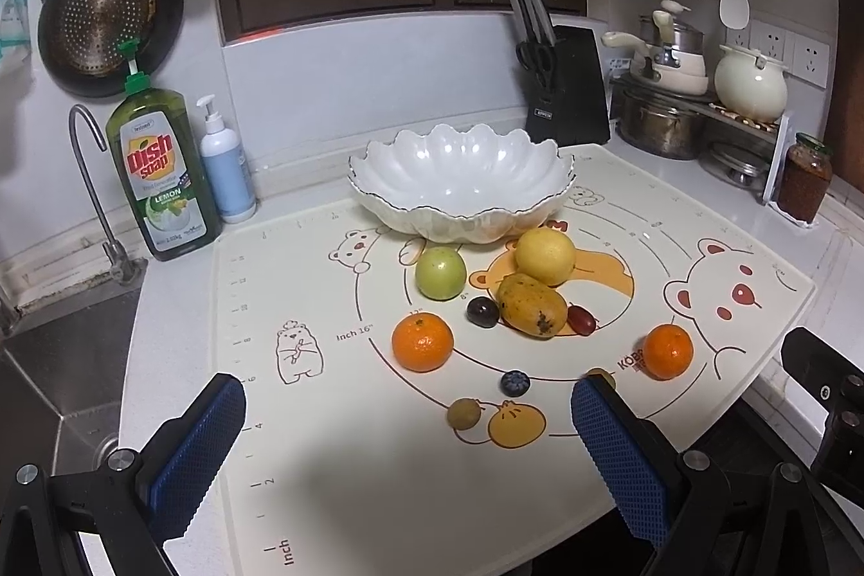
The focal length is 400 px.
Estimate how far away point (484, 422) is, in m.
0.263
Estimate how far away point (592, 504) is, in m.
0.198
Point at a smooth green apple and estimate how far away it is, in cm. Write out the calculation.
Location: (441, 274)
Opposite edges: (441, 245), (441, 301)
Size in the image = 301 - 245 = 56 px
True size ≈ 5.1 cm
Depth = focal length * true size / size in the image = 400 * 5.1 / 56 = 36.4 cm
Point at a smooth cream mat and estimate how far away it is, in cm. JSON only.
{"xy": [386, 502], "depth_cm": 21.9}
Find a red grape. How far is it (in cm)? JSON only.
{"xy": [582, 319], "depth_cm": 31.4}
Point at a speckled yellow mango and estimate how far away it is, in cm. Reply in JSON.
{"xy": [533, 304], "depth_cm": 30.7}
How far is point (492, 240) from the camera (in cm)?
40.7
